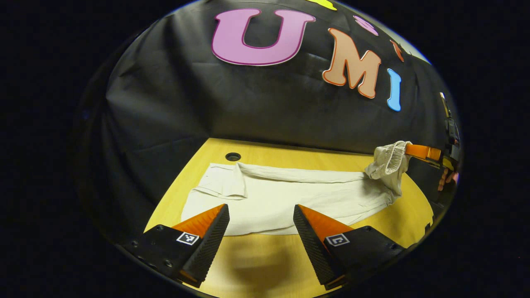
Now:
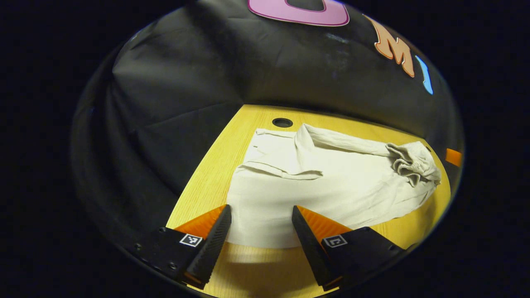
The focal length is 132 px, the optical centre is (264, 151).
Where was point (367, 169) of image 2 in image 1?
[290, 195]
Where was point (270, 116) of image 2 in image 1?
[225, 150]
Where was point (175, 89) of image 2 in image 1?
[156, 123]
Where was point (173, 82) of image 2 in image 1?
[154, 117]
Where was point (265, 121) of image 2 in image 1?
[220, 155]
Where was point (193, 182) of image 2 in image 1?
[166, 197]
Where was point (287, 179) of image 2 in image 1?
[222, 198]
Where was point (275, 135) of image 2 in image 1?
[222, 168]
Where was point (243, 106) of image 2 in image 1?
[208, 139]
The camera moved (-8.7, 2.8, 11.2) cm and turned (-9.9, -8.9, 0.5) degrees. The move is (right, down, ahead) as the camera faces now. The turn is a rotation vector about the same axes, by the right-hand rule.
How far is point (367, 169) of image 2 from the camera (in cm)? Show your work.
Same point in image 1: (290, 195)
Lens distortion: too large to triangulate
Depth: about 19.6 cm
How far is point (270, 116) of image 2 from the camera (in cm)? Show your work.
Same point in image 1: (225, 150)
Lens distortion: too large to triangulate
Depth: about 37.6 cm
